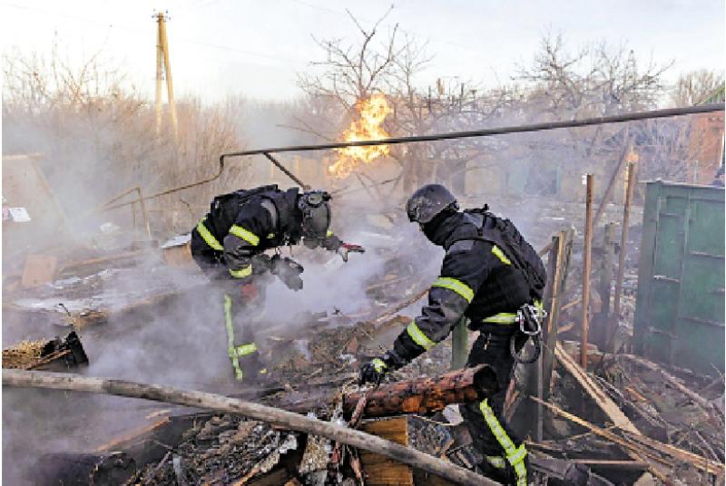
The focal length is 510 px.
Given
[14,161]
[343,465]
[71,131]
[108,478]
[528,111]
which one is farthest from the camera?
[528,111]

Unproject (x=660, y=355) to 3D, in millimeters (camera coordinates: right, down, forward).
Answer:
(3198, 1216, 5496)

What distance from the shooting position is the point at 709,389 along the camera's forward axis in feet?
16.5

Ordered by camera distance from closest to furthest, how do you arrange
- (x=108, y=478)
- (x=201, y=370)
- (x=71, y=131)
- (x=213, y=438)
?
(x=108, y=478)
(x=213, y=438)
(x=201, y=370)
(x=71, y=131)

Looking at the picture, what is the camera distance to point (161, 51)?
686 inches

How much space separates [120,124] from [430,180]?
31.5ft

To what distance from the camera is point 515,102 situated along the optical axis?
55.8 ft

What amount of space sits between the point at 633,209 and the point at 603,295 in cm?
1379

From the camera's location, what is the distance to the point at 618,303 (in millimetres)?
5508

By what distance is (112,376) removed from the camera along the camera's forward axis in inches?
175

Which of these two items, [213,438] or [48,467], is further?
[213,438]

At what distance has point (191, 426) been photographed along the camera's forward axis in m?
3.88

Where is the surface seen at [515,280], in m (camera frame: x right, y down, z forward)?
(0.97, 0.24, 3.27)

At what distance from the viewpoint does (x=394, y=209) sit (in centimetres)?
1223

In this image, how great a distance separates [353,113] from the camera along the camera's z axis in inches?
522

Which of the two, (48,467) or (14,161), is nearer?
(48,467)

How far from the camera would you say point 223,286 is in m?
4.79

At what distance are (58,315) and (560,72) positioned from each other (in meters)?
19.4

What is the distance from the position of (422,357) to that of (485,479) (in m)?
3.23

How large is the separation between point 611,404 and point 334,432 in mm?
3145

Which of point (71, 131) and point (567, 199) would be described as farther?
point (567, 199)

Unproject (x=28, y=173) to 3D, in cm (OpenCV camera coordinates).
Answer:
(-830, -172, 1268)

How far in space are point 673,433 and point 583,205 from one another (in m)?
16.4
